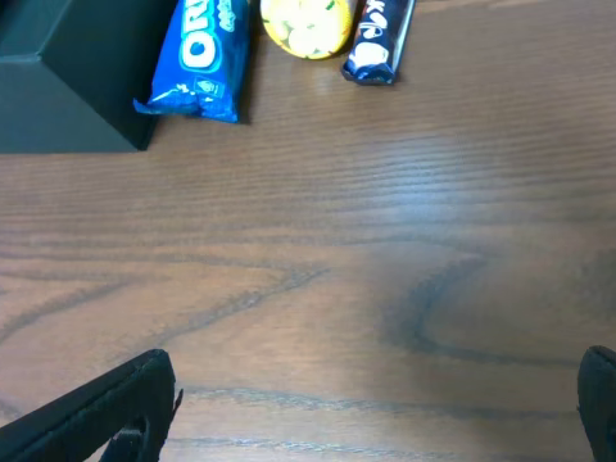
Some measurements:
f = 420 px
Depth aside, aligning with the blue Oreo biscuit packet at [203, 55] needs a move of 10.2 cm left and 6.3 cm up.
The distance from the camera to the blue Oreo biscuit packet at [203, 55] is 25.1 cm.
